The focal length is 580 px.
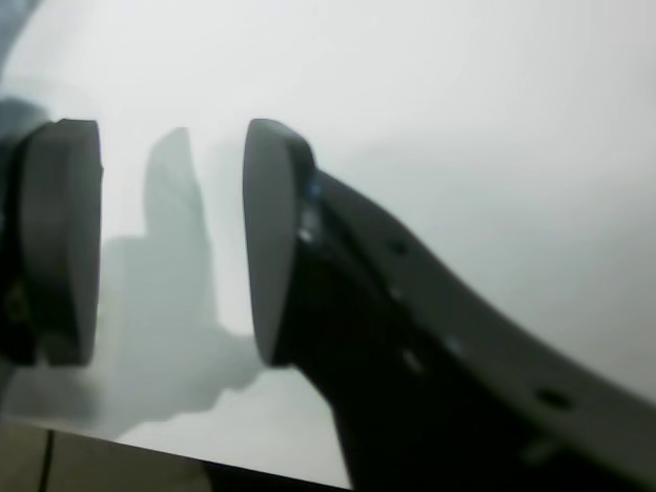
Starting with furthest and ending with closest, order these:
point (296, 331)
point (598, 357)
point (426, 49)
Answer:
point (598, 357), point (426, 49), point (296, 331)

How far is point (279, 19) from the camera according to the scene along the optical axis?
5.58 inches

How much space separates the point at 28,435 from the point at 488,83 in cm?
17.0

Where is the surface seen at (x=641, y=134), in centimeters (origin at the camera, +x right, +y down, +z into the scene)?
(9.6, -3.6, 20.3)

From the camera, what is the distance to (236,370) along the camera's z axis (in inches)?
7.26

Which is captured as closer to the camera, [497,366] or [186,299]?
[497,366]

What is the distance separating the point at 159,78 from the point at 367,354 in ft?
0.30

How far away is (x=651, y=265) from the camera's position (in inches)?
9.15

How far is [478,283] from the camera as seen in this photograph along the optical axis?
0.677ft

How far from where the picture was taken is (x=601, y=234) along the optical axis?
0.22 meters

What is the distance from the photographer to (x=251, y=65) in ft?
0.47

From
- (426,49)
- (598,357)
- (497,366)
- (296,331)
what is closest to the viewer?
(497,366)

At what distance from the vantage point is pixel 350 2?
147mm

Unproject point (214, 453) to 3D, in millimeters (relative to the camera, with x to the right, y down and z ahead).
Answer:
(-39, 69, 196)

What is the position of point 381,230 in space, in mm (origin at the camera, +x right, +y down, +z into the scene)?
(7, -2, 85)

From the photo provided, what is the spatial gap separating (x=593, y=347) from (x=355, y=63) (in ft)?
0.49

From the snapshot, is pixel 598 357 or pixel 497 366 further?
pixel 598 357

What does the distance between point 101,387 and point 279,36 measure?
11.4cm

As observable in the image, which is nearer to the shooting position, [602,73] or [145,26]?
[145,26]

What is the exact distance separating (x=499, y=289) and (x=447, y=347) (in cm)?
15.1

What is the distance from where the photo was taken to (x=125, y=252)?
153mm

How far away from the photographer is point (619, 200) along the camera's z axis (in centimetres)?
21.3

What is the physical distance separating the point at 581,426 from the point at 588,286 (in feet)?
0.58
